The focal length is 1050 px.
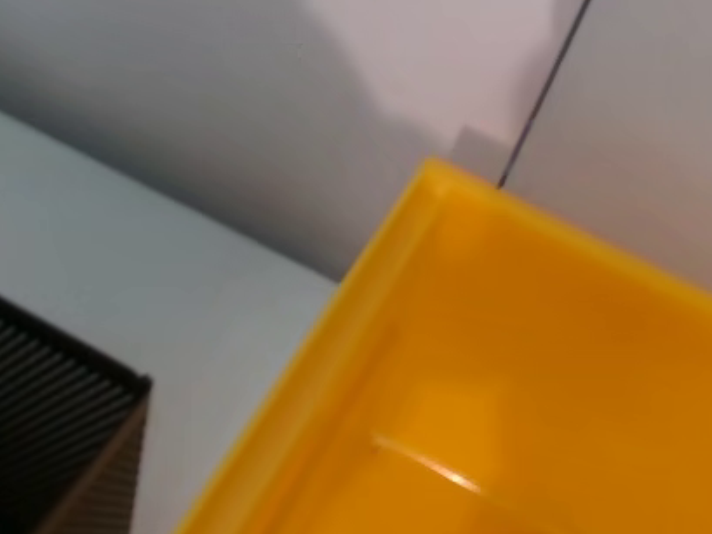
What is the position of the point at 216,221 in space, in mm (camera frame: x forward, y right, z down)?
(403, -54, -17)

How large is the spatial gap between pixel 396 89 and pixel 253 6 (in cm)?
5.5

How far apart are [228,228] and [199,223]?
0.012 meters

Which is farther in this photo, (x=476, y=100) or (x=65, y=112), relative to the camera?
(x=65, y=112)

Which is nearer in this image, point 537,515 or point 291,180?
point 537,515

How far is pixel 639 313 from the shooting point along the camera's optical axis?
28.5 cm

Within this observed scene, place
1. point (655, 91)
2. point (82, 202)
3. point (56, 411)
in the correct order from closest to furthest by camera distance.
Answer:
point (56, 411) → point (655, 91) → point (82, 202)

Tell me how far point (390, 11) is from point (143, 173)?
0.145 meters

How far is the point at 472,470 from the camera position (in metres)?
0.344

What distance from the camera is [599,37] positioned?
0.306 metres

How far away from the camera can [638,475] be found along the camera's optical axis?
0.323 m

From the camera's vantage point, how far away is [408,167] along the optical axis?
0.370 m

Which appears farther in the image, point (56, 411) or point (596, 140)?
point (596, 140)

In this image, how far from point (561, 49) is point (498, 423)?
11.6 centimetres

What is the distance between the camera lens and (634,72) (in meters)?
0.309

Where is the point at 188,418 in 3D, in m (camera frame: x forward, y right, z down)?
(0.344, -0.055, 0.050)

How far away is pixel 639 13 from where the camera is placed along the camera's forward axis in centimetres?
29.7

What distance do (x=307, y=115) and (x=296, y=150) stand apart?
0.018 metres

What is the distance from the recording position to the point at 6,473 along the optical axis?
28.9cm

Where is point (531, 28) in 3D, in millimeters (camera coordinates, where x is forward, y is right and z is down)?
(316, 52, -71)

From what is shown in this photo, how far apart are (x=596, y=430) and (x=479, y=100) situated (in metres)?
0.110

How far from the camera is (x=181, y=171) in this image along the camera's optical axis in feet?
1.383

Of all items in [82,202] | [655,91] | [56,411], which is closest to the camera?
[56,411]
